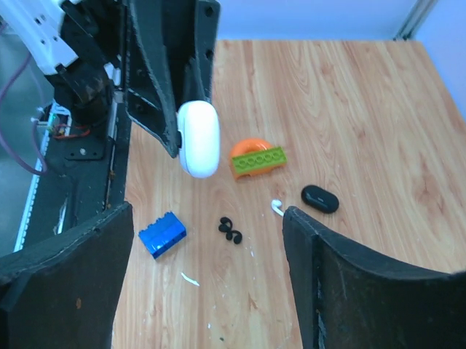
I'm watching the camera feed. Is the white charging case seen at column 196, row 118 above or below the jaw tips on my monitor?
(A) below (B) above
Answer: B
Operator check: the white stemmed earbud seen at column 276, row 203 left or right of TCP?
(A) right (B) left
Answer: A
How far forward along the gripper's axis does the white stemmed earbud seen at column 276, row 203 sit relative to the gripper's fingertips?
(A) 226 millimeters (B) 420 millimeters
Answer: A
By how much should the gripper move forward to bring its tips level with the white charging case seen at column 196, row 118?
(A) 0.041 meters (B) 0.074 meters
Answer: B
